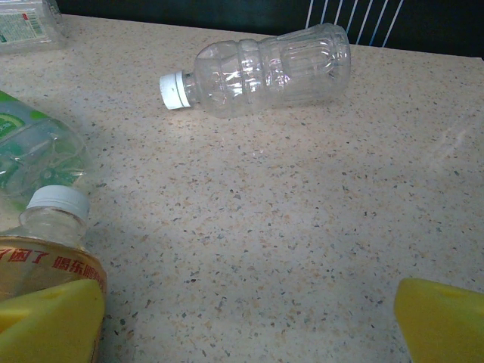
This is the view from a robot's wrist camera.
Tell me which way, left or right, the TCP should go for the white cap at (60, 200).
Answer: left
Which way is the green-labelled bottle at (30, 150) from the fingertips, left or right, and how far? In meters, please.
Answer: left by 0.123 meters
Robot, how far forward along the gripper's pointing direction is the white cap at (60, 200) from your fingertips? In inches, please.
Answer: approximately 2.7 inches
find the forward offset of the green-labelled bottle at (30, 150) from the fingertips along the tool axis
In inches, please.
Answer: approximately 3.5 inches
